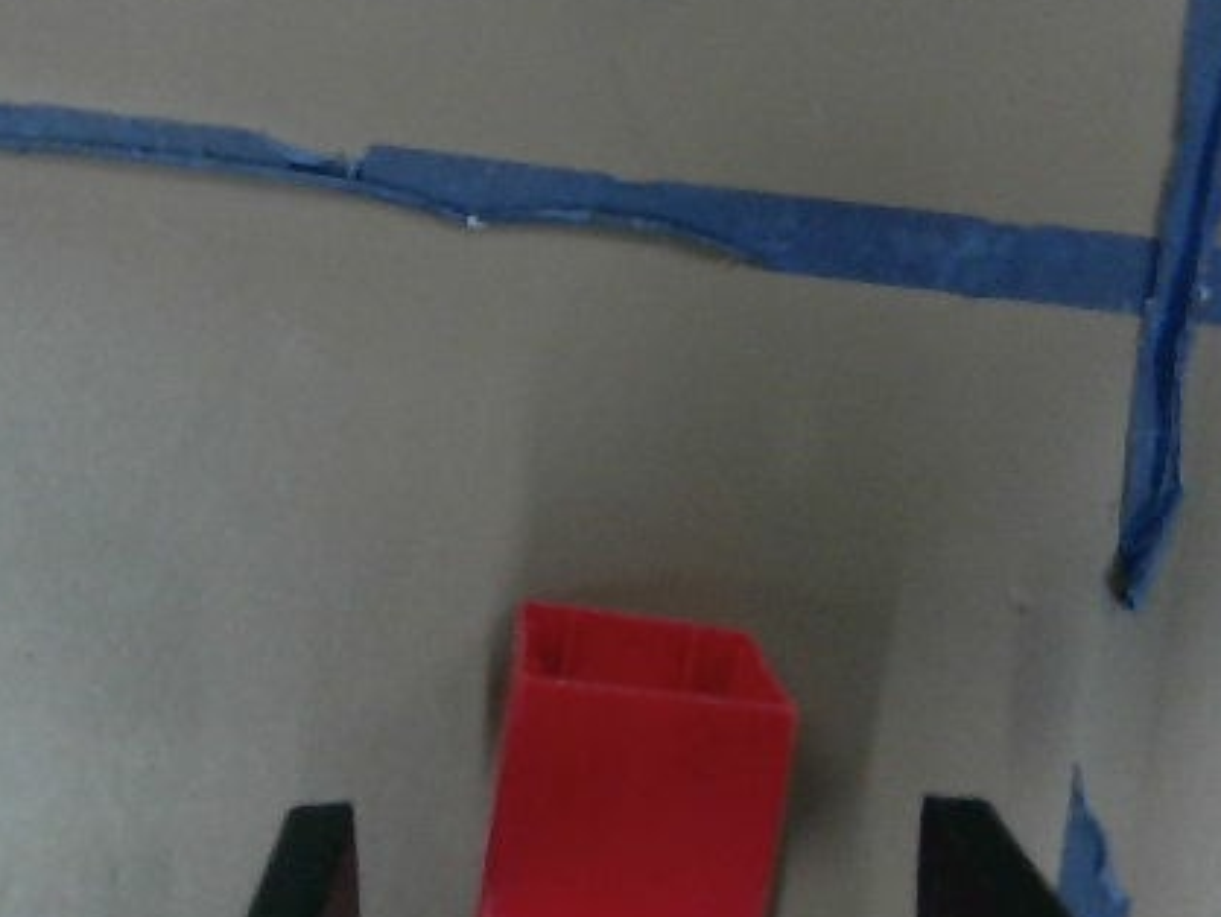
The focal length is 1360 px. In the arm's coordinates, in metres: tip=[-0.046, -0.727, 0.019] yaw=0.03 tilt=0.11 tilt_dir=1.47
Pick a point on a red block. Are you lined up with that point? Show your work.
Red block: pixel (638, 848)
Where the gripper would land: (634, 865)
Gap right in the picture ≈ -0.001 m
Gap up in the picture ≈ 0.006 m
Picture right, in the arm's axes = (cos(yaw), sin(yaw)) = (cos(0.03), sin(0.03)) = (1.000, 0.030)
Picture up, in the arm's axes = (-sin(yaw), cos(yaw)) = (-0.030, 1.000)
Move = gap right · picture right + gap up · picture up = -0.001 · (1.000, 0.030) + 0.006 · (-0.030, 1.000) = (-0.001, 0.006) m
Target = tip + move = (-0.046, -0.727) + (-0.001, 0.006) = (-0.047, -0.721) m
Length of the move = √((-0.001)² + 0.006²) = 0.006 m
Lined up (within 0.02 m)? 0.006 < 0.02, so yes
